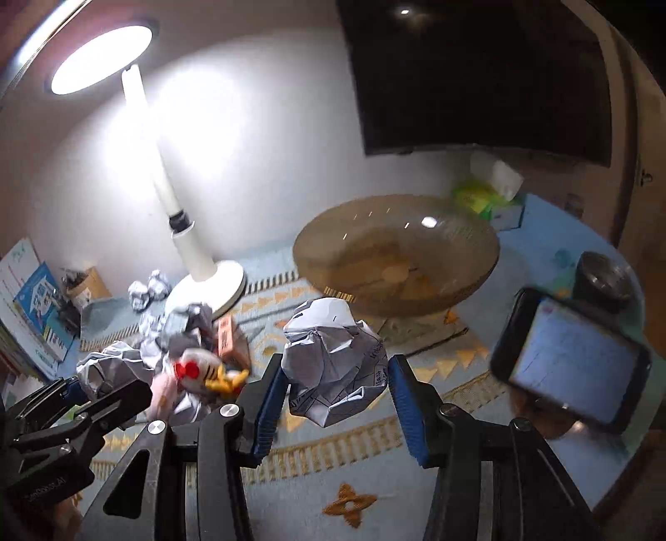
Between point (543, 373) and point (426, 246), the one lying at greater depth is point (426, 246).
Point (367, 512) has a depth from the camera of 15.0cm.
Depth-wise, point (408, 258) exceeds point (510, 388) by 18.7cm.
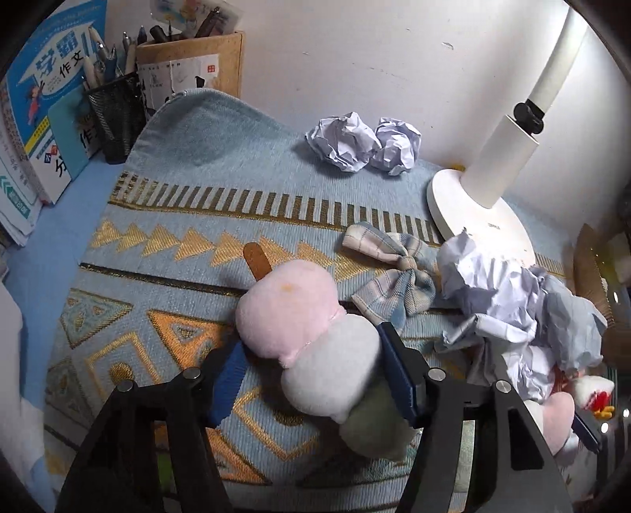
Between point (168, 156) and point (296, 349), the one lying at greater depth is point (168, 156).
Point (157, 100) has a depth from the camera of 12.8cm.
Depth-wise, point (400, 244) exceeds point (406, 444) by 8.4cm.
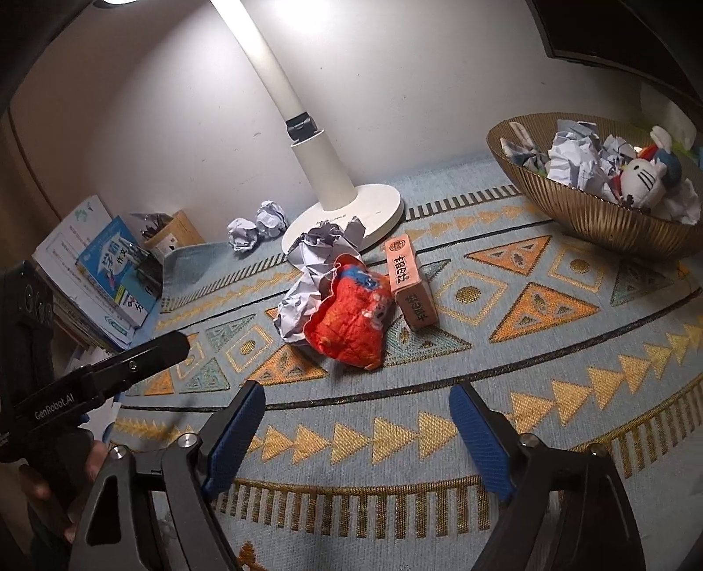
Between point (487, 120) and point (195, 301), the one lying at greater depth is point (195, 301).
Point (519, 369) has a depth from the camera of 13.5cm.
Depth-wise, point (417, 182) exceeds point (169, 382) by 6.8cm.
